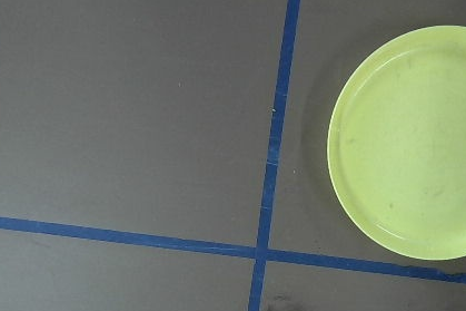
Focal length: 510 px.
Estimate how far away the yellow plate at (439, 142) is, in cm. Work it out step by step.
Physical size: about 18.9 cm
Edges: (441, 26), (441, 260)
Apparent size = 260 - 26 = 234 px
Depth = focal length * physical size / apparent size = 510 * 18.9 / 234 = 41.2 cm
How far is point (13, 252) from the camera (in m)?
0.441
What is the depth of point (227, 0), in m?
0.413
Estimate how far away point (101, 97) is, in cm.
42.3
